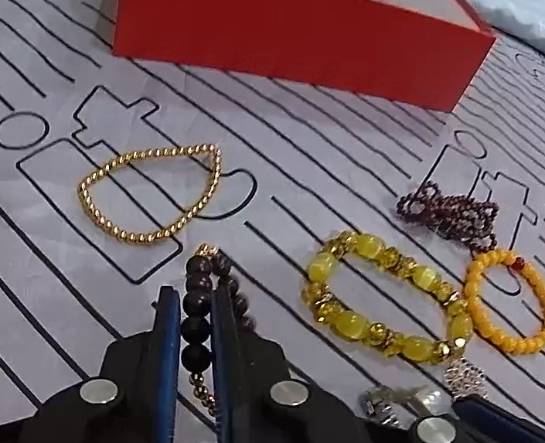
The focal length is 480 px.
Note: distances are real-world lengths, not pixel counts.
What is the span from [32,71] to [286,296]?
16.9 centimetres

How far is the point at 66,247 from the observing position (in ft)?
0.549

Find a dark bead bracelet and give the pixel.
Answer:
[199, 319]

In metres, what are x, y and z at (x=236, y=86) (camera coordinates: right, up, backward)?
(-0.018, 0.073, -0.252)

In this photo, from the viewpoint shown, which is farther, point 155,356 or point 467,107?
point 467,107

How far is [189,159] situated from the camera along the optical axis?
21.2 centimetres

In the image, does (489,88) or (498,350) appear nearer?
(498,350)

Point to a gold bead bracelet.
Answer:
(155,194)

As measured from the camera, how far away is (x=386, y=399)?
17.5 cm

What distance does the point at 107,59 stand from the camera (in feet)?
0.775

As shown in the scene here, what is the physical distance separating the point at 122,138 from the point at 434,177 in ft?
0.556

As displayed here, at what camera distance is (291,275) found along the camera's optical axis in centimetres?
19.4

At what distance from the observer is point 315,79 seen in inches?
10.70

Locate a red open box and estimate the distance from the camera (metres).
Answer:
[293,36], 0.245 metres

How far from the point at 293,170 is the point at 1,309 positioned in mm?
144

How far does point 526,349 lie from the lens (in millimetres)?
207

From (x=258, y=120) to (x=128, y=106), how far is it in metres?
0.067

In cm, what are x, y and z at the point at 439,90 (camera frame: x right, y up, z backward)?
(11.2, 8.2, -29.1)

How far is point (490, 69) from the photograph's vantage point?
1.233 ft
